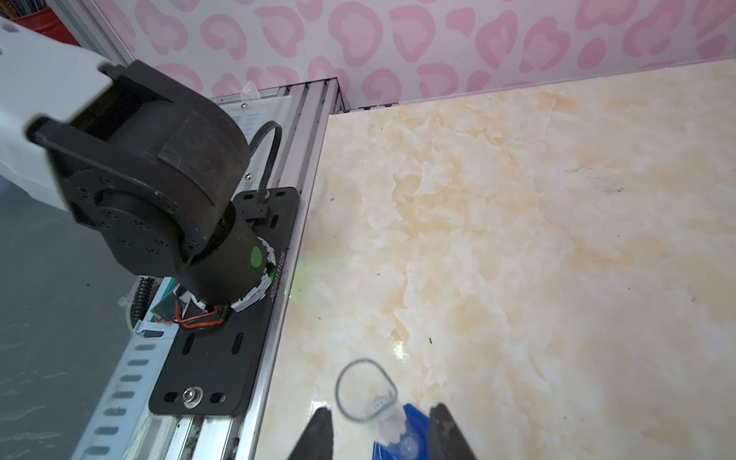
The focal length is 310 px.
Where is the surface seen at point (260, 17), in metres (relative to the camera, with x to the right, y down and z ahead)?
(-0.139, -0.258, 0.421)

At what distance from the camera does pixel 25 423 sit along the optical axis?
0.227 meters

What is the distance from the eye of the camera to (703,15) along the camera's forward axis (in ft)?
1.239

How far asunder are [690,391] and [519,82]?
40.5 cm

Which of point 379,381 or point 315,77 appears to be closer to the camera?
point 379,381

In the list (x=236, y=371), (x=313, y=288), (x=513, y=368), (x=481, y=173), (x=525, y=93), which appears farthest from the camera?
(x=525, y=93)

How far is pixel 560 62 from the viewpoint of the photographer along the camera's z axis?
0.428m

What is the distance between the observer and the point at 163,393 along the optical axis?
8.42 inches

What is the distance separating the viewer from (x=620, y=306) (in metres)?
0.201

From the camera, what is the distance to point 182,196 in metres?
0.151

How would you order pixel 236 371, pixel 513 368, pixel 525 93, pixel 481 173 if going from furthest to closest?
pixel 525 93
pixel 481 173
pixel 236 371
pixel 513 368

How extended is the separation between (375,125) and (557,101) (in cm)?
20.6

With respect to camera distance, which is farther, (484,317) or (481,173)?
(481,173)

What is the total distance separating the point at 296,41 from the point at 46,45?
0.330m

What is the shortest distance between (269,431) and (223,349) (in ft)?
0.211

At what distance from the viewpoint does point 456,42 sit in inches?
16.65

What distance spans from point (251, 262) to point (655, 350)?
27.3cm

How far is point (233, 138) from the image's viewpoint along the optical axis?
18.1 cm

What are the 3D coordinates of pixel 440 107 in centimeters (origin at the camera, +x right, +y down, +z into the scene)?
(8.9, -13.8, 37.9)

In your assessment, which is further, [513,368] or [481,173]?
[481,173]

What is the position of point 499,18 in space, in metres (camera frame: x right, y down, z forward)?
(0.167, -0.249, 0.400)

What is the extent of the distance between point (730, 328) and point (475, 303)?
15.1cm

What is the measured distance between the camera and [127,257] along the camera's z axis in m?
0.175
